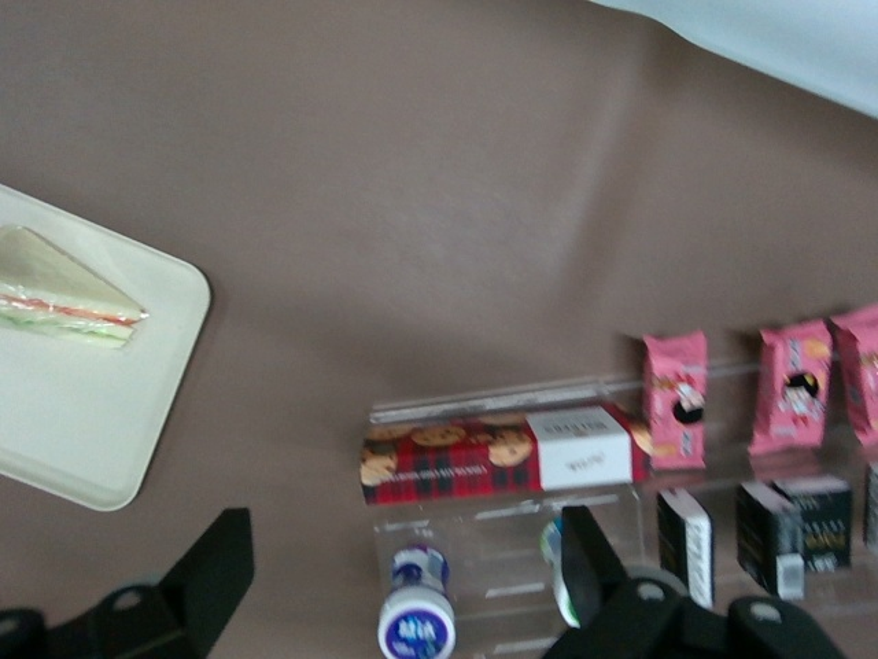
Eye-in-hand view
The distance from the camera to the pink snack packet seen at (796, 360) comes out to 46.6 centimeters.
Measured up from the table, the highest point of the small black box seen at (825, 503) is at 12.2 centimeters.
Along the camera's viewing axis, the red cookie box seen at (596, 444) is 42.1 centimeters out.
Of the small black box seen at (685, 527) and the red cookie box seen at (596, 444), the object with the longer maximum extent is the red cookie box.
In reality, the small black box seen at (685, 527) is 4.2 centimeters wide.
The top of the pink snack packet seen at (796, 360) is 6.8 centimeters above the table.
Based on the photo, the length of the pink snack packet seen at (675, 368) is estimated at 11.8 centimeters.
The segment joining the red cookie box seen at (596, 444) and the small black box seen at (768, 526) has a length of 14.3 centimeters.
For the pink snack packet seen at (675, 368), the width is 5.2 centimeters.
